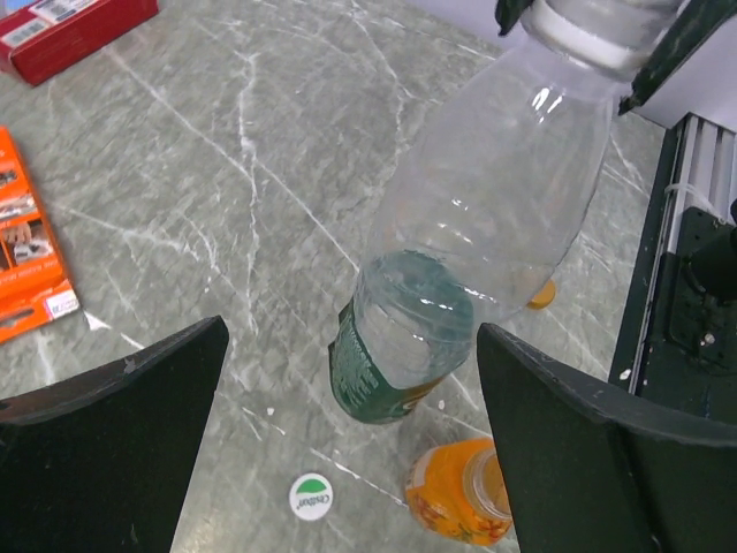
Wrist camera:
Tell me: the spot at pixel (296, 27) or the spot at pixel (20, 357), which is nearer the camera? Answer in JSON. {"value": "spot at pixel (20, 357)"}
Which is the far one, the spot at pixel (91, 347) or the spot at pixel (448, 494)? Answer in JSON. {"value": "spot at pixel (91, 347)"}
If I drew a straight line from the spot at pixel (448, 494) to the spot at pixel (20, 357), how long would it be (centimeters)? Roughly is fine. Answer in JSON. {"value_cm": 33}
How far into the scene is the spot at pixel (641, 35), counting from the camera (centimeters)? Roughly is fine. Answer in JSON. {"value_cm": 11}
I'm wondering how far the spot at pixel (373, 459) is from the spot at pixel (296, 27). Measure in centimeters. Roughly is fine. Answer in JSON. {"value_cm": 54}
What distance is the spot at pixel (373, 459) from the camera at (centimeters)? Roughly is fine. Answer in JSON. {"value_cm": 35}
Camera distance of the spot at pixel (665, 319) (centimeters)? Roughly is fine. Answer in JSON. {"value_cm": 46}
